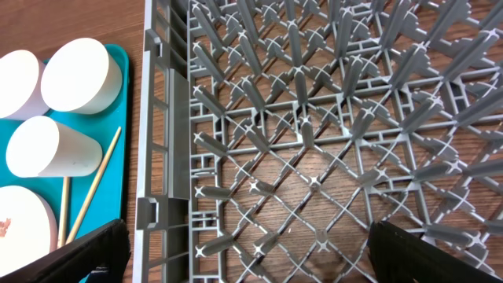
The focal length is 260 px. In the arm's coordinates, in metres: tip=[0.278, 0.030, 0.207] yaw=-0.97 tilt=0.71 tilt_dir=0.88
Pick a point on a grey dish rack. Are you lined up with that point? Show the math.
Grey dish rack: pixel (394, 90)
Where the gripper would land if lowered vertically: (290, 214)
Offset right in the picture ≈ 0.122 m
Offset up in the picture ≈ 0.139 m
Picture right, in the arm's axes = (cos(yaw), sin(yaw)) = (cos(-0.97), sin(-0.97)) = (0.565, -0.825)
Picture up, in the arm's axes = (-sin(yaw), cos(yaw)) = (0.825, 0.565)
Move = offset right * picture right + offset up * picture up = 0.122 * (0.565, -0.825) + 0.139 * (0.825, 0.565) = (0.184, -0.022) m
New position = tip + move = (0.278, 0.030) + (0.184, -0.022) = (0.462, 0.008) m
Length of the move = sqrt(0.184^2 + (-0.022)^2) = 0.185 m
Lined up (within 0.02 m)? 0.185 >= 0.02, so no
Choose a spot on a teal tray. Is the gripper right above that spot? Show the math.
Teal tray: pixel (98, 125)
Where the gripper would land if lowered vertically: (290, 214)
Offset right in the picture ≈ -0.298 m
Offset up in the picture ≈ 0.129 m
Picture right, in the arm's axes = (cos(yaw), sin(yaw)) = (cos(-0.97), sin(-0.97)) = (0.565, -0.825)
Picture up, in the arm's axes = (-sin(yaw), cos(yaw)) = (0.825, 0.565)
Move = offset right * picture right + offset up * picture up = -0.298 * (0.565, -0.825) + 0.129 * (0.825, 0.565) = (-0.062, 0.319) m
New position = tip + move = (0.278, 0.030) + (-0.062, 0.319) = (0.216, 0.349) m
Length of the move = sqrt((-0.062)^2 + 0.319^2) = 0.325 m
Lined up (within 0.02 m)? 0.325 >= 0.02, so no
